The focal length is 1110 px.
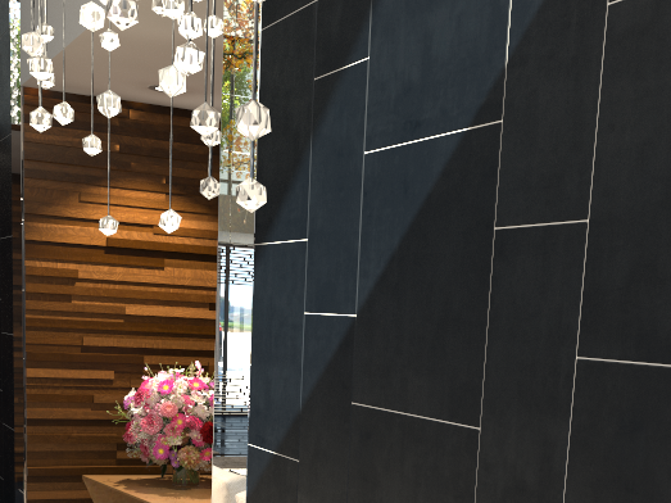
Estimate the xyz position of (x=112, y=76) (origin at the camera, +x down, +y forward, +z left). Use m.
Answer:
(-0.83, 6.01, 1.11)

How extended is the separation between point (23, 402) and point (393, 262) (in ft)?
14.4

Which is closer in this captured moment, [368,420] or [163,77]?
[163,77]

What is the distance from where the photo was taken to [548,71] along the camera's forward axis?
201 cm

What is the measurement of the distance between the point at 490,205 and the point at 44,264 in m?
4.70

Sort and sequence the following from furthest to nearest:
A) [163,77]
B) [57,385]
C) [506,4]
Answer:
1. [57,385]
2. [506,4]
3. [163,77]

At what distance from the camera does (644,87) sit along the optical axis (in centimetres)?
177

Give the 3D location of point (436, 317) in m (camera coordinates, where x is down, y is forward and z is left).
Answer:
(0.13, 2.27, -0.20)

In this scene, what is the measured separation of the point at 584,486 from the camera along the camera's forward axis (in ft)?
5.86

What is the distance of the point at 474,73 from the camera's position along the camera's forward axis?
87.6 inches

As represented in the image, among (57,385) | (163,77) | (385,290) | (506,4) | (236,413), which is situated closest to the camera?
(163,77)

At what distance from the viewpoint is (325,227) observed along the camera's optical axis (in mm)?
2786

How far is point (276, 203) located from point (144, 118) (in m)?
3.78

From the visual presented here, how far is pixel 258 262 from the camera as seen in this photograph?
3.17 metres

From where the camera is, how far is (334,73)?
9.17ft

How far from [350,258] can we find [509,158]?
0.65 meters

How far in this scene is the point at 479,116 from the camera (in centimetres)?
220

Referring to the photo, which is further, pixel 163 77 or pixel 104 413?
pixel 104 413

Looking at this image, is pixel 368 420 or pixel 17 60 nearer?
pixel 368 420

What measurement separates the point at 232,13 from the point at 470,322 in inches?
63.2

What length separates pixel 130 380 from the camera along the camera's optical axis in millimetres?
6583

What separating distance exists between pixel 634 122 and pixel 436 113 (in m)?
0.61

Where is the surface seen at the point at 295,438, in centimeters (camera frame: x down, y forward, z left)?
(47, 287, 11)
